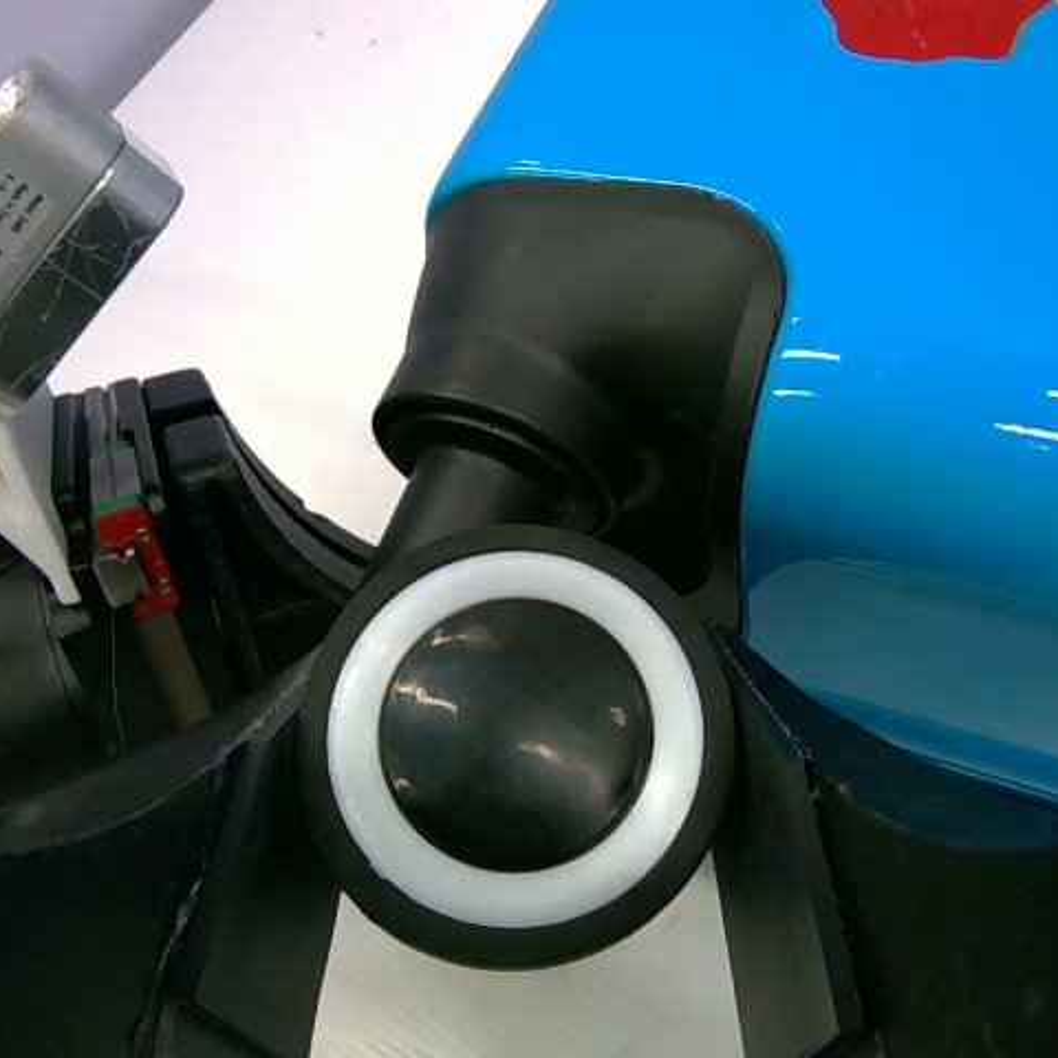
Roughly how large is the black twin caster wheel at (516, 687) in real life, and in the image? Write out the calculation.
Actual size ≈ 5.0 cm
Endpoints: (516, 527), (516, 966)
Size in pixels = 966 − 527 = 439 px
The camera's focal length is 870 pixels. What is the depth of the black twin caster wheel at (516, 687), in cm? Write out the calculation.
Distance from the camera = focal length × actual size / size in pixels = 870 × 5.0 / 439 = 9.9 cm
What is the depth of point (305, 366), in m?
0.457
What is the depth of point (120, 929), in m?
0.062
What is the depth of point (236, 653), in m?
0.173
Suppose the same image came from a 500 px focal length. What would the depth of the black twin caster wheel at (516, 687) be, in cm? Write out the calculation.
Distance from the camera = focal length × actual size / size in pixels = 500 × 5.0 / 439 = 5.7 cm
